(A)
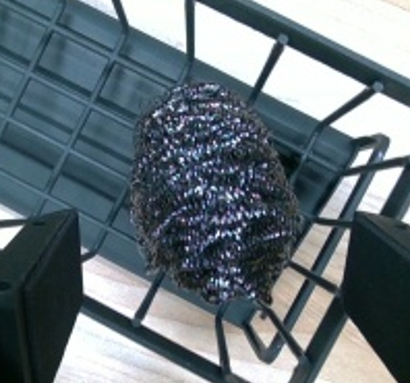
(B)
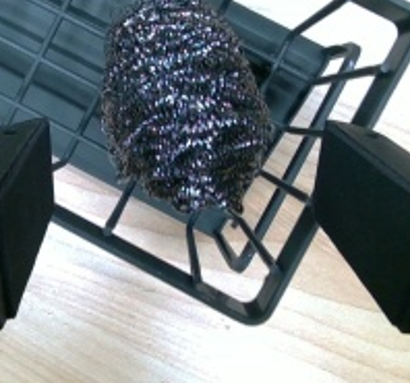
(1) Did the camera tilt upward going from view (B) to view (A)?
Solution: Yes.
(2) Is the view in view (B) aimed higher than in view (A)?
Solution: No.
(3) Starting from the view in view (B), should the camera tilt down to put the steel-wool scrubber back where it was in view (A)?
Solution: No.
